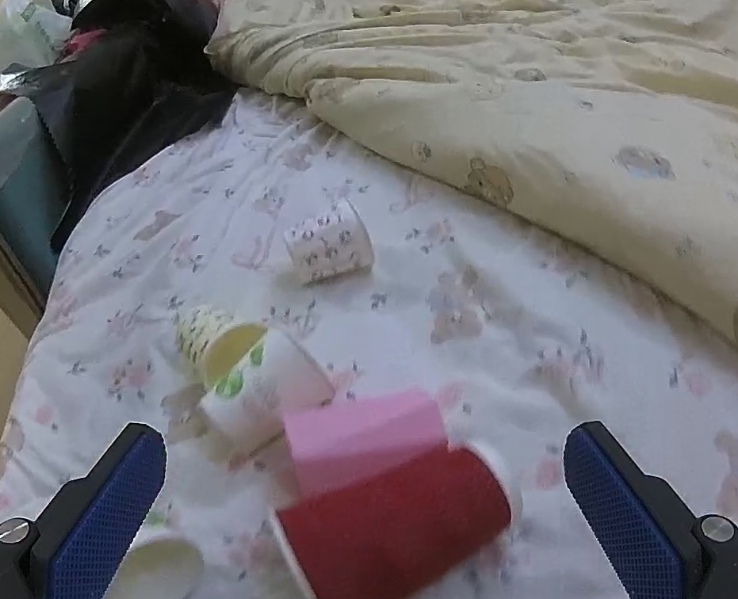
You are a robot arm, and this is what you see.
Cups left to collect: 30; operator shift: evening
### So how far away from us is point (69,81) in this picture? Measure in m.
0.586

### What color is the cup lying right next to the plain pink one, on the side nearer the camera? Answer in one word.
Red

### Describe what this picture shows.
Several paper cups lie on their sides on a floral bed sheet, with a cream quilt behind them and a gripper's fingers in front.

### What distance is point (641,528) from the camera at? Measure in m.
0.073

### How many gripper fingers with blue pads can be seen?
Two gripper fingers

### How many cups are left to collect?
There are 30 cups left to collect.

